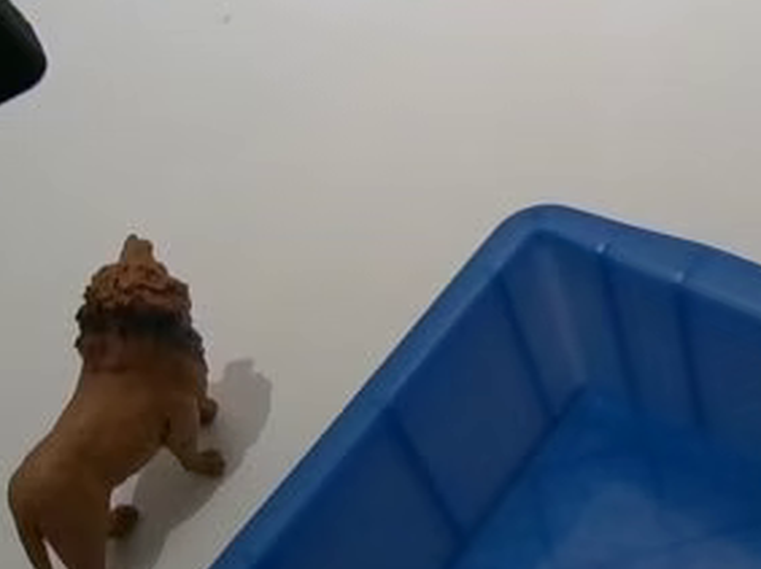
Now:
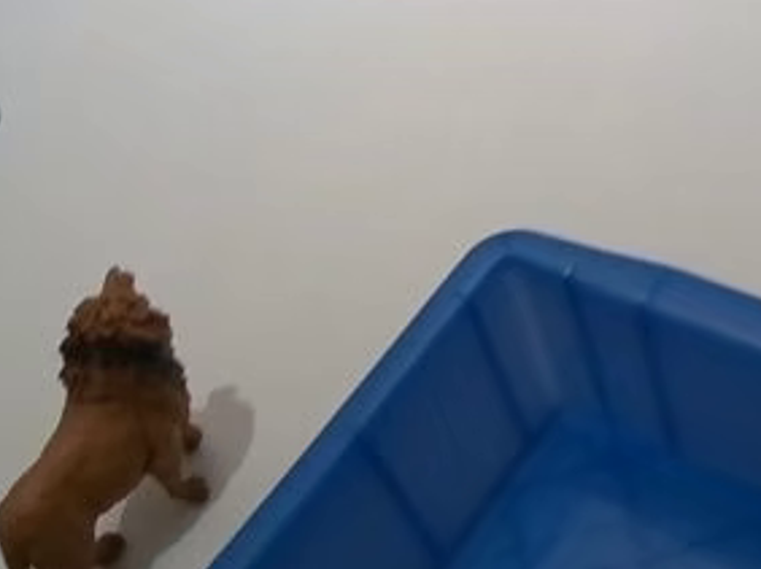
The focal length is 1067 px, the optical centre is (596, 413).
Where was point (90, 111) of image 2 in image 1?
[105, 76]
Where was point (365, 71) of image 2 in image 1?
[386, 40]
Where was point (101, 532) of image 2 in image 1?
[115, 504]
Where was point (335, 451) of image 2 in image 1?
[361, 427]
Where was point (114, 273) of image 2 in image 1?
[132, 241]
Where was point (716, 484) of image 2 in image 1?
[744, 468]
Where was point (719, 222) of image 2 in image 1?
[748, 202]
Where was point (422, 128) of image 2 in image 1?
[444, 99]
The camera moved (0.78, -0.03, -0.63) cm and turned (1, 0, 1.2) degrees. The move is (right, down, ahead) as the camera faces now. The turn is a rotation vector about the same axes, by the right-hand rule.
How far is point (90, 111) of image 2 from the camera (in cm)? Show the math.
Same point in image 1: (105, 76)
Lens distortion: small
With the camera's turn undone = (105, 76) rotated by (-1, 0, -1.2) degrees = (101, 107)
Shift in x = 101 − 90 = 11 px
Pixels from centre = 101 − 596 = -495 px
Depth = (focal length × move right − pixels from centre × move ahead) / shift = (1067 × 0.78 − (-495) × (-0.63)) / 11 = (832.26 − 311.85) / 11 = 520.41 / 11 = 47.3 cm
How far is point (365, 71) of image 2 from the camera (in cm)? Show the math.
Same point in image 1: (386, 40)
Lens distortion: small
With the camera's turn undone = (386, 40) rotated by (-1, 0, -1.2) degrees = (380, 65)
Shift in x = 380 − 365 = 15 px
Pixels from centre = 380 − 596 = -216 px
Depth = (focal length × move right − pixels from centre × move ahead) / shift = (1067 × 0.78 − (-216) × (-0.63)) / 15 = (832.26 − 136.08) / 15 = 696.18 / 15 = 46.4 cm
